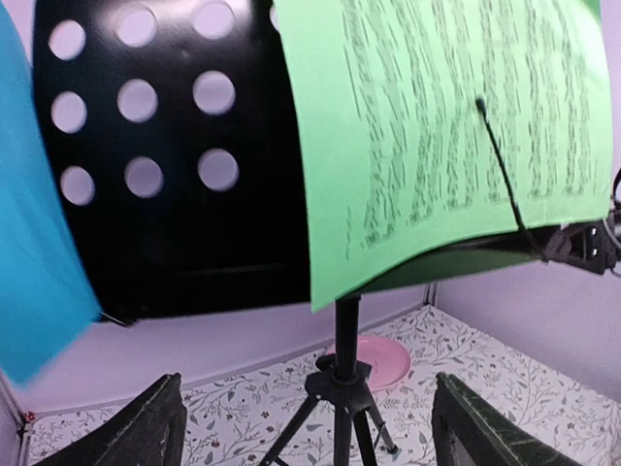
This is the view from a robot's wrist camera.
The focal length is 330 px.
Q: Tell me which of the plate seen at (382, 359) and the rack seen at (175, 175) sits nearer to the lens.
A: the rack
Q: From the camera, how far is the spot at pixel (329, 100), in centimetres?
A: 13.1 cm
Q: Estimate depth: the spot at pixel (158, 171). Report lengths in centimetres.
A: 16.7 cm
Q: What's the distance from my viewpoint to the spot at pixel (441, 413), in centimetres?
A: 8.4 cm
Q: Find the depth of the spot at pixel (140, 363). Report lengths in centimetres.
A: 59.9 cm
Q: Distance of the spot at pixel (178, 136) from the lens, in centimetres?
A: 16.5 cm
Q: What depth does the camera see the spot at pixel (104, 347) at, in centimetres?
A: 55.5 cm
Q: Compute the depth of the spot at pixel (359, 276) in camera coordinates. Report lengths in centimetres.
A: 17.8 cm
